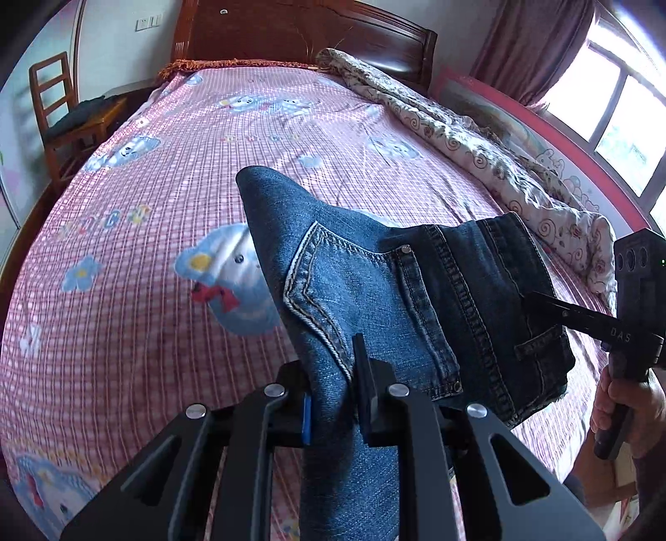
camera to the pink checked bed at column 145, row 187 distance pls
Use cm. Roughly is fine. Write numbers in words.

Thirty centimetres

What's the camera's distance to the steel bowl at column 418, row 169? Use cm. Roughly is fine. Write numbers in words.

No steel bowl visible

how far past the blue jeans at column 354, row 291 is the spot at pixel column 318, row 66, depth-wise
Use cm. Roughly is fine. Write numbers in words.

Eighty centimetres

